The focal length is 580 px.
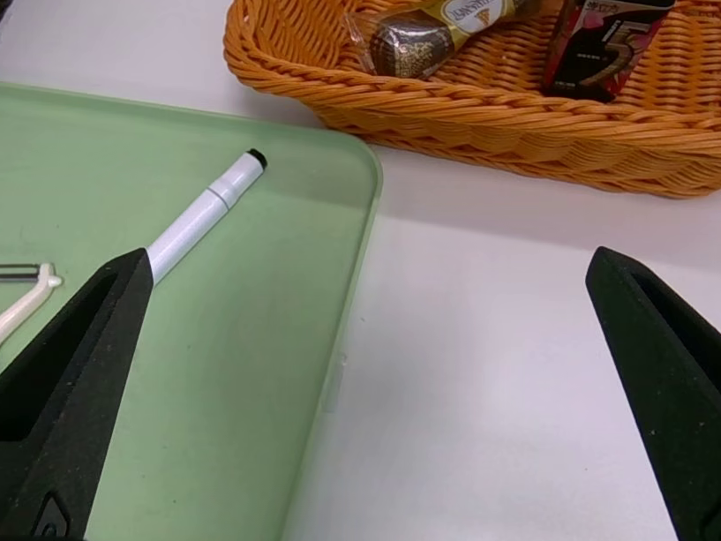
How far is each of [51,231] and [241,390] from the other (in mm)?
159

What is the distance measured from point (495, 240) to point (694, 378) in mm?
247

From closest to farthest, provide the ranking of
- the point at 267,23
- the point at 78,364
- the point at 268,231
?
the point at 78,364 < the point at 267,23 < the point at 268,231

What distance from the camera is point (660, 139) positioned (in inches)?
9.77

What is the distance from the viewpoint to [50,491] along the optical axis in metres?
0.07

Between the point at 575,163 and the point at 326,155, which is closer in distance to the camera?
the point at 575,163

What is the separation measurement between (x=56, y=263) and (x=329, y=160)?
174 mm

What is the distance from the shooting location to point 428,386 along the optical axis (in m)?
0.29

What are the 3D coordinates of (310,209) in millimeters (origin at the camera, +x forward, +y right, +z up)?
(339, -30, 35)

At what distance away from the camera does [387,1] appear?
391 millimetres

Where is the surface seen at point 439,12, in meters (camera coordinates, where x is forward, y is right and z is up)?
(0.333, 0.044, 0.145)

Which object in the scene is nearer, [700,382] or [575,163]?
[700,382]

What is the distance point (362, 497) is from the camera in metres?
0.27

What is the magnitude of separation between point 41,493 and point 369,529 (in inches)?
8.67

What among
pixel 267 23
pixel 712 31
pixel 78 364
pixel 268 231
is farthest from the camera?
pixel 712 31

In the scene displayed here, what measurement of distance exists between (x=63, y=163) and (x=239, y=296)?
156 millimetres

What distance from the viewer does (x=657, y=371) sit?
10.0 centimetres

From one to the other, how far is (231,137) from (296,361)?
0.15m

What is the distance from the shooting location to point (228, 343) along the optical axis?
304 mm

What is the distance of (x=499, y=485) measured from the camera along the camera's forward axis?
10.70 inches

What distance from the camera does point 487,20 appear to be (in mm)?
337

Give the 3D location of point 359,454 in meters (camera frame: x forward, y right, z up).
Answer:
(0.279, -0.001, -0.091)

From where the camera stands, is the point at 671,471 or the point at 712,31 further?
the point at 712,31
